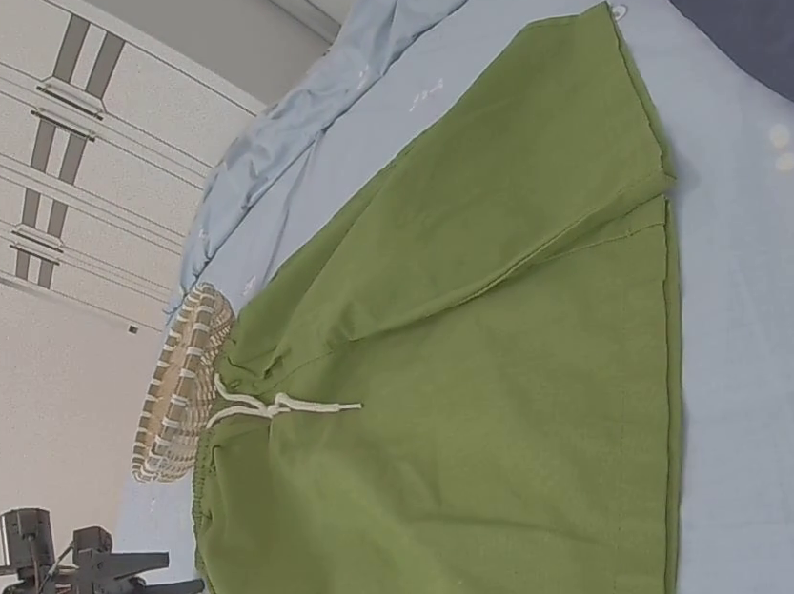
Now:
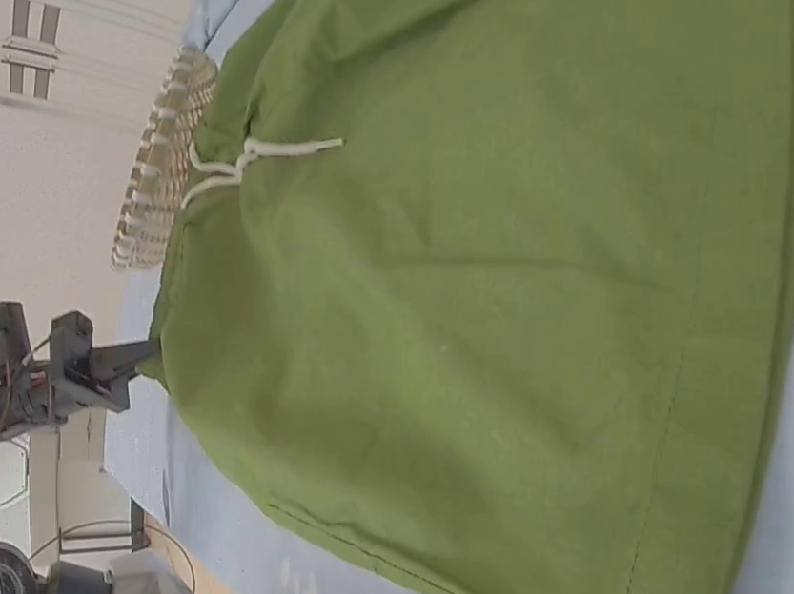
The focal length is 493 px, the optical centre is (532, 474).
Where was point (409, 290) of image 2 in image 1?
[429, 539]
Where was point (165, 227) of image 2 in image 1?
[192, 448]
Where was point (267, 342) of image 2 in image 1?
[306, 566]
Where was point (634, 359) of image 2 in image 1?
[586, 589]
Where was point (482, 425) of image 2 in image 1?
out of view
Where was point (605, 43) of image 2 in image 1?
[550, 362]
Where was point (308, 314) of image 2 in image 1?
[343, 547]
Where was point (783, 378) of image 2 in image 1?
[675, 593]
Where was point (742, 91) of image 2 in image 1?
[637, 405]
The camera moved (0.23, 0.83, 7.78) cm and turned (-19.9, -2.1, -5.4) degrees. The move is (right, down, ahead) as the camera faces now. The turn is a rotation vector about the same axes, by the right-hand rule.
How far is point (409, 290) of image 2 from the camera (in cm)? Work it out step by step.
Same point in image 1: (429, 539)
Lens distortion: too large to triangulate
Depth by eye ≈ 17.2 cm
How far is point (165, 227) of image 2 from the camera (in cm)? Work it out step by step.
Same point in image 1: (192, 448)
Lens distortion: too large to triangulate
Depth by eye ≈ 39.8 cm
